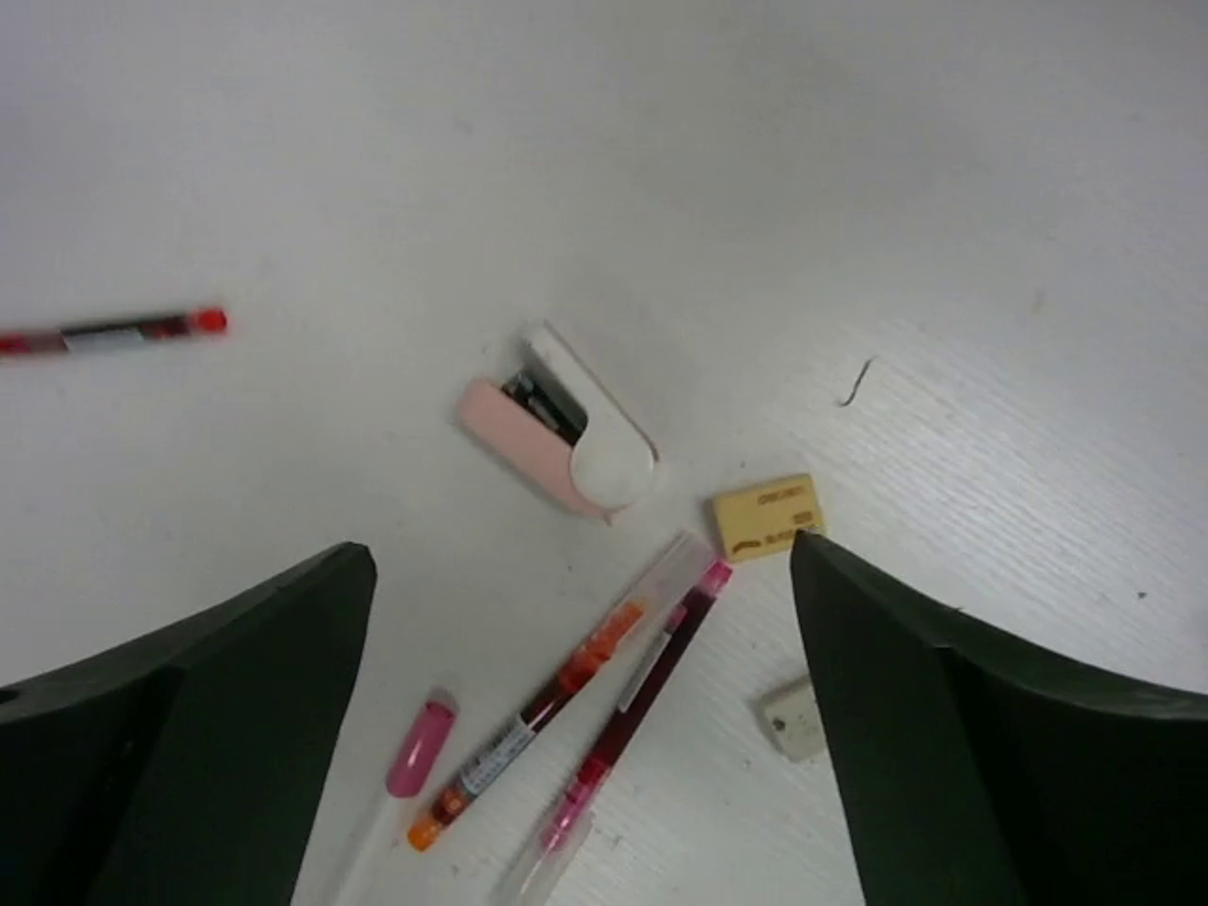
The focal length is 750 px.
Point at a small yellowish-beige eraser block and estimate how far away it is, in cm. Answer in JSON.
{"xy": [761, 518], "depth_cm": 23.7}
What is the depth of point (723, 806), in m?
0.246
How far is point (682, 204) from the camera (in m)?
0.254
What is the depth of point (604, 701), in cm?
25.2
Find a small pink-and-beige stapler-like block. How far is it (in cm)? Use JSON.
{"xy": [593, 467], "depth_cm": 22.9}
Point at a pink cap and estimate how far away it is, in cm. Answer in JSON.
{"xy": [435, 721], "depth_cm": 25.2}
